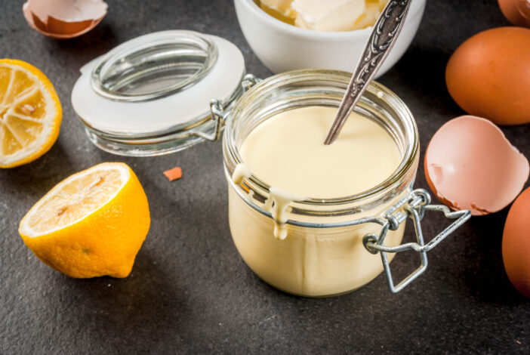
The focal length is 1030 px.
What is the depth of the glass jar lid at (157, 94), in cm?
52.9
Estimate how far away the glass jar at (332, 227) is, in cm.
45.7
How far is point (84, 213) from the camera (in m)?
0.479
